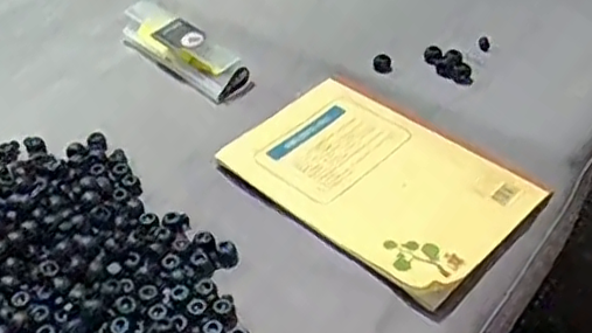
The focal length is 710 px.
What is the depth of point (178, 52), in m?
0.65
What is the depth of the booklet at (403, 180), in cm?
52.4
